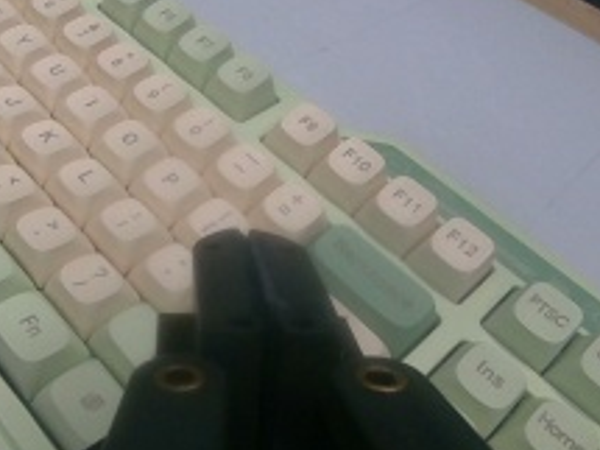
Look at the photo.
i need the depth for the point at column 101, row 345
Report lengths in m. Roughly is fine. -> 0.13 m
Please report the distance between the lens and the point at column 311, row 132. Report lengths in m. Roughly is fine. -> 0.19 m
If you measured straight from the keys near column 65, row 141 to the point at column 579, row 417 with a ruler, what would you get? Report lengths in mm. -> 147 mm
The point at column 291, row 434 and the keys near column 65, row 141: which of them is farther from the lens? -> The keys near column 65, row 141
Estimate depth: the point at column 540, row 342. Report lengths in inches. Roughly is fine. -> 6 in
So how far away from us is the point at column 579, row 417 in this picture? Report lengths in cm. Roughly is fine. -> 15 cm
